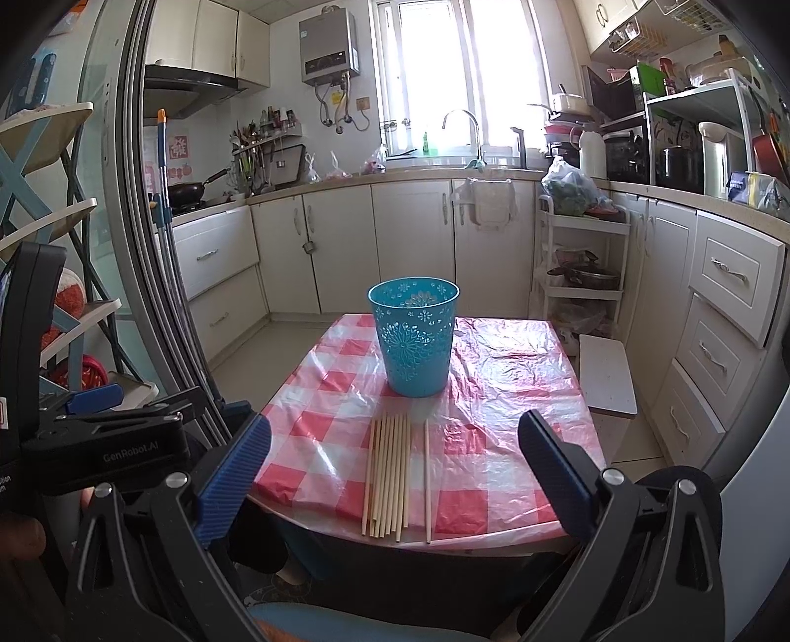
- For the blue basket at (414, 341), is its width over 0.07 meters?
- yes
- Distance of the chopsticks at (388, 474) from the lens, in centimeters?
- 33.5 centimeters or so.
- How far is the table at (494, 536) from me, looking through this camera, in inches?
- Approximately 9.5 inches.
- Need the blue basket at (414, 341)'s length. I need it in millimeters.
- I'd guess 194 millimeters.
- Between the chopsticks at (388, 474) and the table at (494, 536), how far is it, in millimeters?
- 147 millimeters or so.
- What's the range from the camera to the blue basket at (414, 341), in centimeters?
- I'd estimate 41.3 centimeters.
